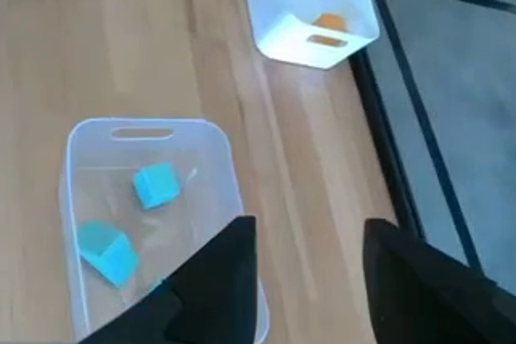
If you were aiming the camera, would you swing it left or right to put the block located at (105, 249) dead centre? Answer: Left.
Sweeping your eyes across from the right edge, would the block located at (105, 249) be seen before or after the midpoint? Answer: After.
